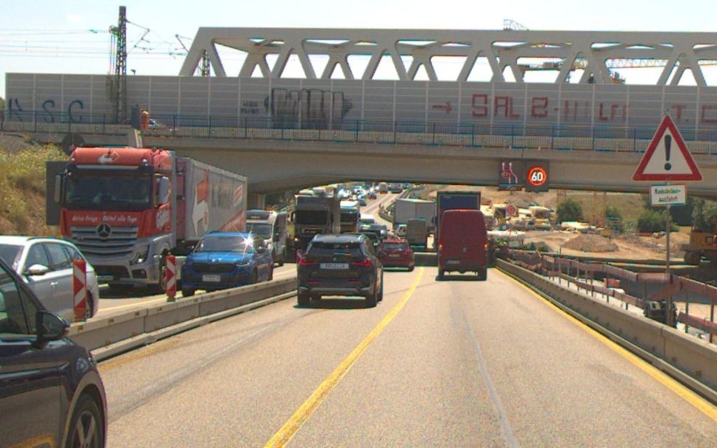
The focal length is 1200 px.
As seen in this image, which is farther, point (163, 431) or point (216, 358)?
point (216, 358)

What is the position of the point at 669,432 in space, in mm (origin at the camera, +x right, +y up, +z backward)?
(2541, -1633, -9583)

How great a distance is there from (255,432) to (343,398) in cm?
219

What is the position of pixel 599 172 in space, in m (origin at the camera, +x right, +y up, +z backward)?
(13.82, 2.84, -67.91)

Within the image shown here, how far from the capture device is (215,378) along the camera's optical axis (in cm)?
1345

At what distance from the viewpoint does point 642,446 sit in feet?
29.2

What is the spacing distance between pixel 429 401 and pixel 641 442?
2.82 m

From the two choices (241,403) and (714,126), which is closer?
(241,403)

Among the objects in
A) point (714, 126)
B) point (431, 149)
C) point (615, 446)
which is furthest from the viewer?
point (714, 126)

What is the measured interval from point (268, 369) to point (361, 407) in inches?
134

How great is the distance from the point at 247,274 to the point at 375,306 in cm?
490

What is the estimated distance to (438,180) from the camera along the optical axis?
70.5 m

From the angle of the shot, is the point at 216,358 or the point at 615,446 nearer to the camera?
the point at 615,446

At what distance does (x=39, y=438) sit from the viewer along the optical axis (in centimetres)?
610

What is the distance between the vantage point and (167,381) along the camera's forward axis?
518 inches

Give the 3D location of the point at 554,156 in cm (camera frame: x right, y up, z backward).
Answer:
(1105, 365, -6707)

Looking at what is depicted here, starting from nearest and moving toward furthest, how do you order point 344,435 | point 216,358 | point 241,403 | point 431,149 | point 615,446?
point 615,446 < point 344,435 < point 241,403 < point 216,358 < point 431,149

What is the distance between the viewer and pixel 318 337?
19.3 metres

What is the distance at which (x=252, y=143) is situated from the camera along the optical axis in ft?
238

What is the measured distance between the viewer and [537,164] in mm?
67376

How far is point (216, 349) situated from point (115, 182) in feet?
54.2

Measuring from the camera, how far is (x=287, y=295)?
1222 inches

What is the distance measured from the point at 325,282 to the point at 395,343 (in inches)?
358
